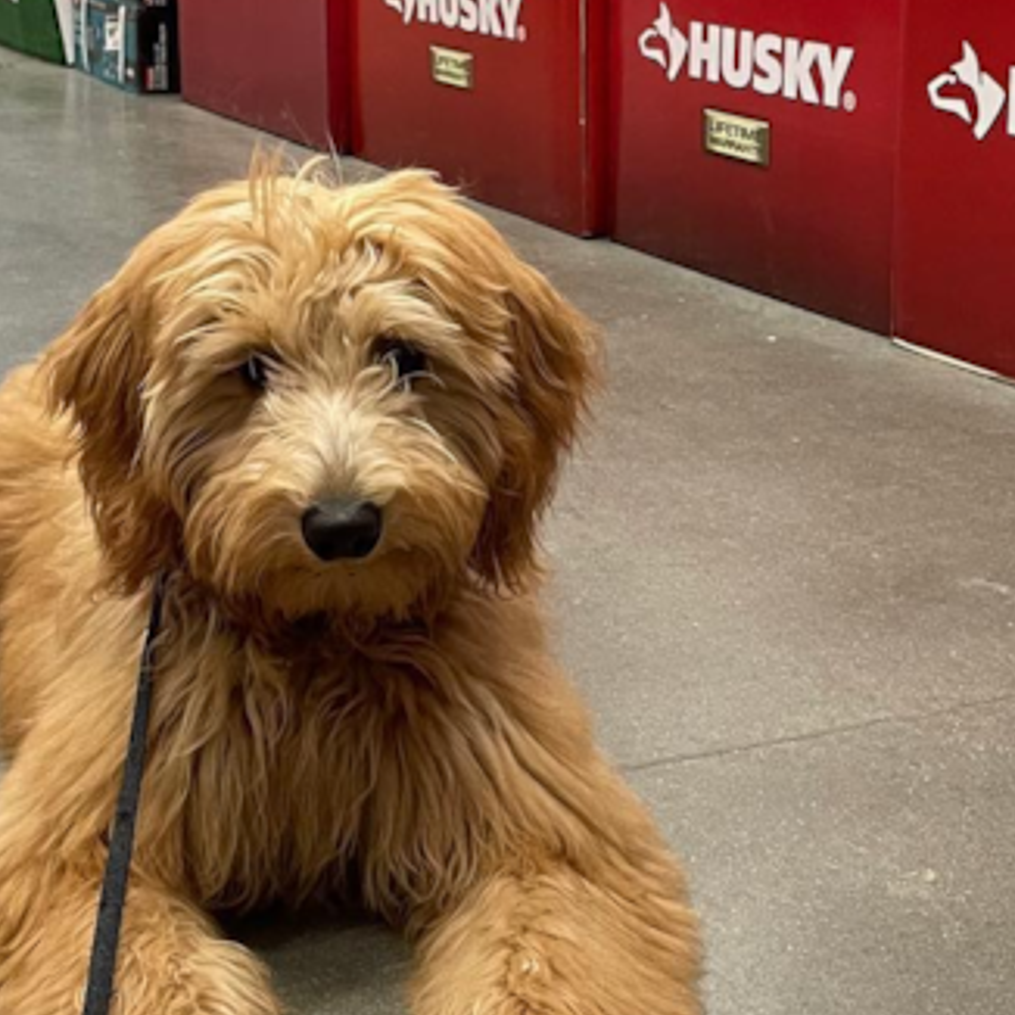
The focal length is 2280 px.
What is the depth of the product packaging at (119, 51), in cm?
677.3
